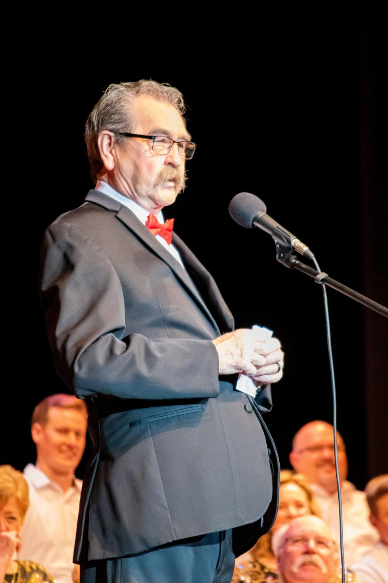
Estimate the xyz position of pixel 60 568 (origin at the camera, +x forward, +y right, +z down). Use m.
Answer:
(6.73, -0.65, 1.36)

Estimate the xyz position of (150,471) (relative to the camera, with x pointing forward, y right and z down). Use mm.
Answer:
(2672, -84, 350)

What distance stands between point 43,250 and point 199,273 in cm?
64

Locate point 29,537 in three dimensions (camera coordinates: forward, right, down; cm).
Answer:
(671, -80, 120)

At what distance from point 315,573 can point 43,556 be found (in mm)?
1343

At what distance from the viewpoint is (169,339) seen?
2785mm

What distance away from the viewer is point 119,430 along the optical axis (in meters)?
2.79

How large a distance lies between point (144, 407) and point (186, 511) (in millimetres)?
248

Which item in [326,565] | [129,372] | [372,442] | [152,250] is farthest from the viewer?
[372,442]

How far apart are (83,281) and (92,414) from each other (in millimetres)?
327

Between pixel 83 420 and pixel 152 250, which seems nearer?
pixel 152 250

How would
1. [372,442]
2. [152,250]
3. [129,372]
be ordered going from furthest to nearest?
1. [372,442]
2. [152,250]
3. [129,372]

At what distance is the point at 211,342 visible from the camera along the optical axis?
2.86 meters

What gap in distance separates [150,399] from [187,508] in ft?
0.75

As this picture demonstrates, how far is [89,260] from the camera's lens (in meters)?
2.87

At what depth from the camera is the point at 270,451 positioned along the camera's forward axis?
315 cm

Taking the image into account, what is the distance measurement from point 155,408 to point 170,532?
0.94 feet

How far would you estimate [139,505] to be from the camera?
104 inches

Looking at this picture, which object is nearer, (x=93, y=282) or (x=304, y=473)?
(x=93, y=282)

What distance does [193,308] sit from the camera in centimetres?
312

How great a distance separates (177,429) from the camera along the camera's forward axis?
2.75 metres

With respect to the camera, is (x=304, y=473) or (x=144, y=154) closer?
(x=144, y=154)

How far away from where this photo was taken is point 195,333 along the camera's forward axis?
9.95ft
